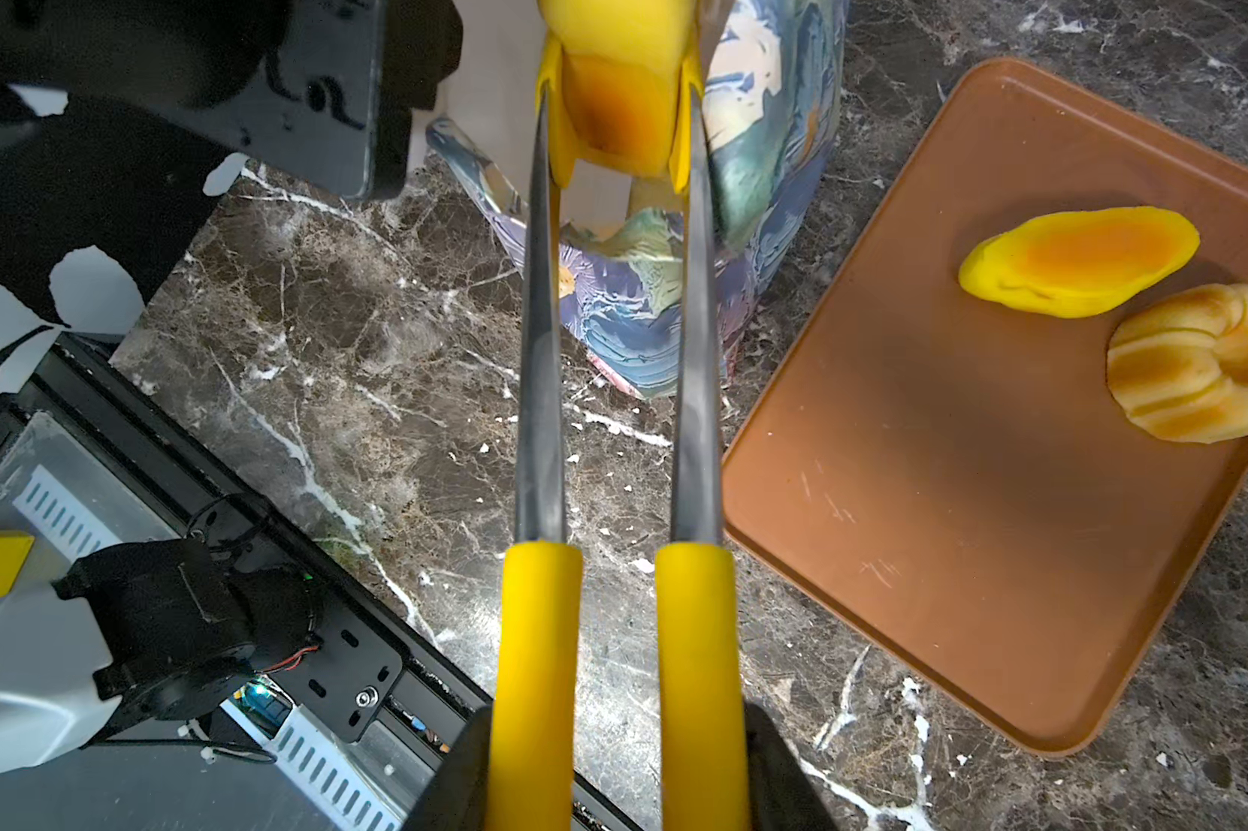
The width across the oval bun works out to 6.2 centimetres.
